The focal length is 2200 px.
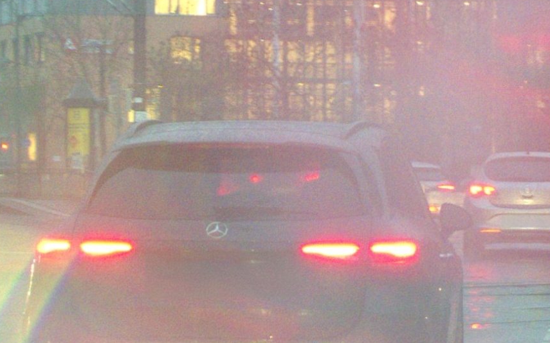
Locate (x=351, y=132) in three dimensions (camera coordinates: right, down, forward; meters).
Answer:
(0.31, -0.15, 8.84)

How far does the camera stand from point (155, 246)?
29.0 feet

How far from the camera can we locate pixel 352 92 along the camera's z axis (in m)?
8.79

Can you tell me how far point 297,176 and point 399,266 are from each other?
0.54m

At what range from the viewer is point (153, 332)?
29.1ft

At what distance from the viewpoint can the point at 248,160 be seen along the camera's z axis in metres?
8.90

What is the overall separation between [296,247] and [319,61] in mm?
744

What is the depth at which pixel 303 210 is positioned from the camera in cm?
887

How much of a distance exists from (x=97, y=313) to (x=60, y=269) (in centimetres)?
23

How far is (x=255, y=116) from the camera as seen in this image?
8.84m

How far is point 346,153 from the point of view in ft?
28.9

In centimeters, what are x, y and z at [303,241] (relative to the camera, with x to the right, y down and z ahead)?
(11, 28, 883)

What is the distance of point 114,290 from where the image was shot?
8839 mm

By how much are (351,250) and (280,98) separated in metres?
0.67

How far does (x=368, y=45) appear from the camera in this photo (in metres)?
8.81

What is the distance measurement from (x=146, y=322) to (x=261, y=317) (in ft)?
1.51

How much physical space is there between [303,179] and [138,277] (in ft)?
2.52

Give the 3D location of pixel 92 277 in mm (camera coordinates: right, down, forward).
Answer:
(-737, 426, 8893)
